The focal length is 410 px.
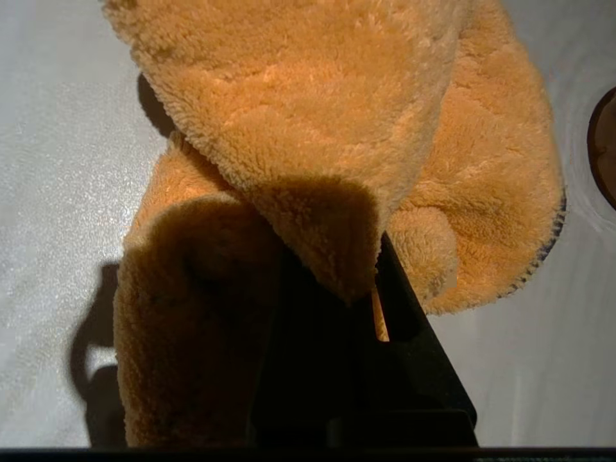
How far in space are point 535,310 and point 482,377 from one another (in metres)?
0.035

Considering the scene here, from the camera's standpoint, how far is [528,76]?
0.421 feet

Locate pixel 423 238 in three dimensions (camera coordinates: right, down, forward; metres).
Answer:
(0.032, 0.002, 0.116)

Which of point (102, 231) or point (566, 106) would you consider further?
point (566, 106)

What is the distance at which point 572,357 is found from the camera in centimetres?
16.3

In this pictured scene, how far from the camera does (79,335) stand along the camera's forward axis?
11.7 cm

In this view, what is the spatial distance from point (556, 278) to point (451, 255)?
73 mm

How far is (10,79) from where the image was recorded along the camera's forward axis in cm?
12.0

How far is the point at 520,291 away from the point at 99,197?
0.499 feet

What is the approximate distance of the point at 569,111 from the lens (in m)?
0.176

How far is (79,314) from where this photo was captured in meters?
0.118

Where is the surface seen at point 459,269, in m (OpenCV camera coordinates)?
(0.046, 0.012, 0.128)

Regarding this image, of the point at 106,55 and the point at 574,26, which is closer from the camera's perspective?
the point at 106,55

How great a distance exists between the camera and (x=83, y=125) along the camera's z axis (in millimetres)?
124

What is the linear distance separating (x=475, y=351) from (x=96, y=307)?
0.129 metres

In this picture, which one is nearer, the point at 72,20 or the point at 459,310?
the point at 72,20

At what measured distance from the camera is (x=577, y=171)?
174 mm

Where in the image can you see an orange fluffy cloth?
[342, 109]
